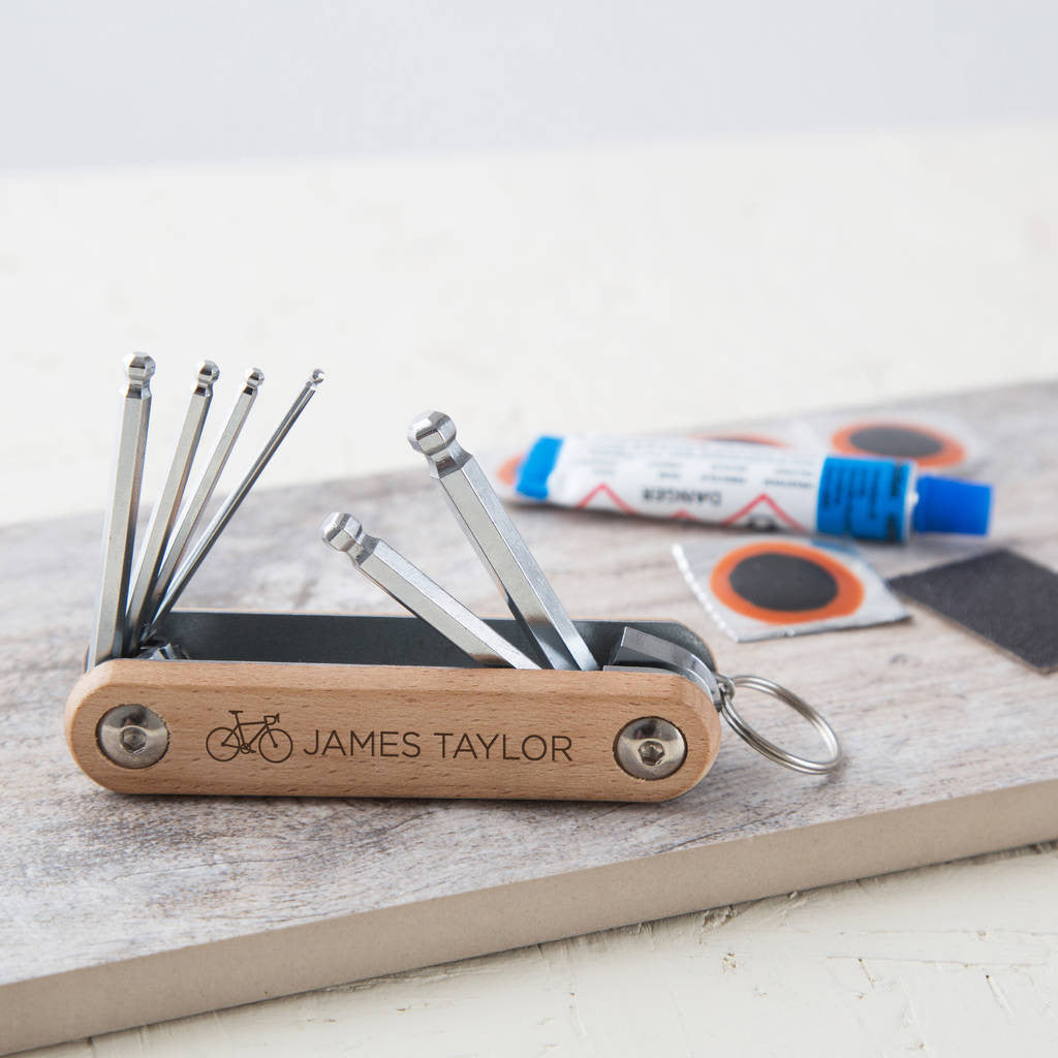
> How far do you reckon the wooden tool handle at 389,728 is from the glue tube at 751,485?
Approximately 11.0 cm
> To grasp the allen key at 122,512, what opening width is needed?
Approximately 0.4 cm
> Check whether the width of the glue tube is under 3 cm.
Yes
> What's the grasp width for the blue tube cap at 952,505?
Approximately 1.0 cm
